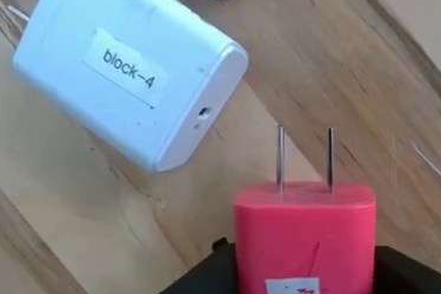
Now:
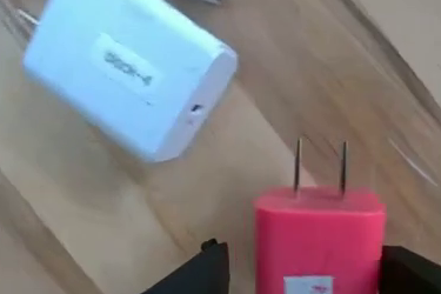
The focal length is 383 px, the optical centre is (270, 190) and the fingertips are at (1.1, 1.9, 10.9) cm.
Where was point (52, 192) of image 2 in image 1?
[48, 204]
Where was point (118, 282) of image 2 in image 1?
out of view
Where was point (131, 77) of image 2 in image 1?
[132, 78]
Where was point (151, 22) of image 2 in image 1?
[153, 16]
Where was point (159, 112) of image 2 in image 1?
[163, 116]
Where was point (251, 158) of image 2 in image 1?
[261, 164]
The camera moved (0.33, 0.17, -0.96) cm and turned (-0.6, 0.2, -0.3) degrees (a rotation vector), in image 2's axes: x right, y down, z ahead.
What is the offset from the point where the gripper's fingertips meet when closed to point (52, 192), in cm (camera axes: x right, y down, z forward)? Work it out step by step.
Same point in image 1: (48, 204)
Lens distortion: small
Corrected for the turn = (48, 204) rotated by (0.6, -0.2, 0.3) degrees = (46, 199)
Parallax in y = 199 - 192 = 7 px, too small to triangulate
Estimated depth: about 13.6 cm
Right of the camera = (x - centre x) * depth / focal length = (52 - 270) * 13.6 / 383 = -7.7 cm
Down from the camera = (y - centre y) * depth / focal length = (192 - 190) * 13.6 / 383 = 0.1 cm
From the fingertips = (right, down, depth) - fingertips = (-7.7, 0.1, 13.6) - (1.1, 1.9, 10.9) = (-8.8, -1.8, 2.7) cm
Would the fingertips close on that exact spot? no
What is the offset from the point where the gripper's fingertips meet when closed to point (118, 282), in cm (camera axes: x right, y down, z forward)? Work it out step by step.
Same point in image 1: out of view, so can't triangulate
Estimated depth: about 13.8 cm
Right of the camera = (x - centre x) * depth / focal length = (118 - 270) * 13.8 / 383 = -5.5 cm
Down from the camera = (y - centre y) * depth / focal length = (282 - 190) * 13.8 / 383 = 3.3 cm
From the fingertips = (right, down, depth) - fingertips = (-5.5, 3.3, 13.8) - (1.1, 1.9, 10.9) = (-6.6, 1.4, 2.9) cm
Would the fingertips close on that exact spot? no
